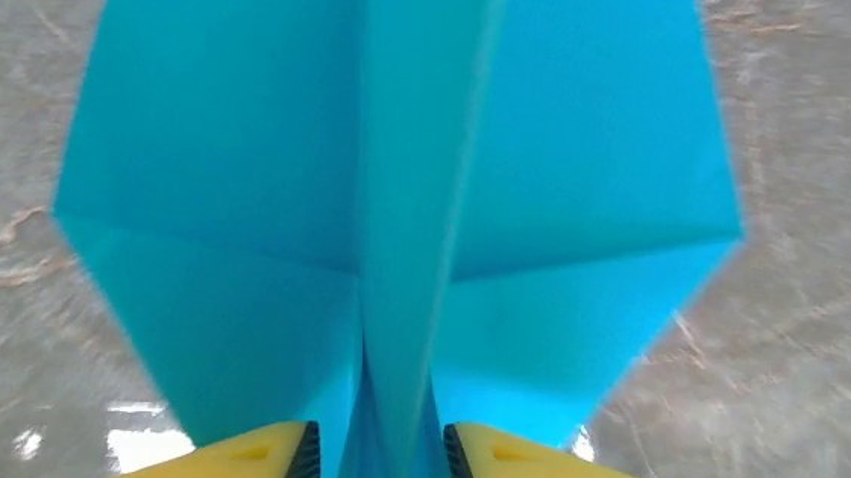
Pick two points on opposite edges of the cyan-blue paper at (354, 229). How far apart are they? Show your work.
Physical size ≈ 12.3 cm
Edge pixels: (64, 229), (739, 229)
Size in pixels = 739 - 64 = 675 px
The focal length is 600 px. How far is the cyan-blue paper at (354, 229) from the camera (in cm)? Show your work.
Distance from the camera = focal length × physical size / size in pixels = 600 × 12.3 / 675 = 10.9 cm
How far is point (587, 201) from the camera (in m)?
0.108
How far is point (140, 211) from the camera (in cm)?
10.1
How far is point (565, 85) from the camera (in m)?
0.102
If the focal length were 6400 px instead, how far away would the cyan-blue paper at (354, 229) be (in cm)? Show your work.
Distance from the camera = focal length × physical size / size in pixels = 6400 × 12.3 / 675 = 116.6 cm
